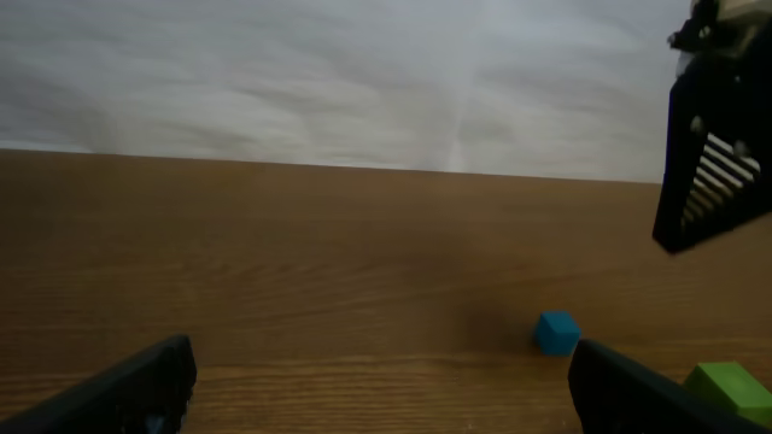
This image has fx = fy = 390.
Prompt: gripper aperture needed for the blue cube at (559, 332)?
Response: 0.036 metres

Prompt: I'd like the distance from the camera to the blue cube at (559, 332).
Response: 0.332 metres

